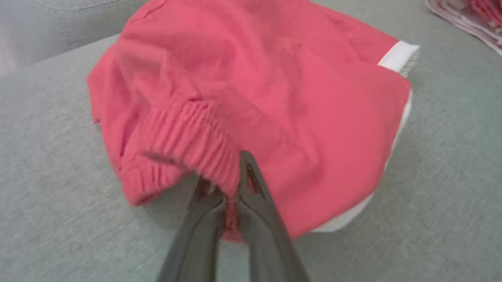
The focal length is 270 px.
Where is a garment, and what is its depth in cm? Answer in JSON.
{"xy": [238, 69], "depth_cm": 15.4}
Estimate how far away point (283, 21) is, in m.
0.212
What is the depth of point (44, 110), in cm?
19.9
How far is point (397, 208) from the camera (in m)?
0.156
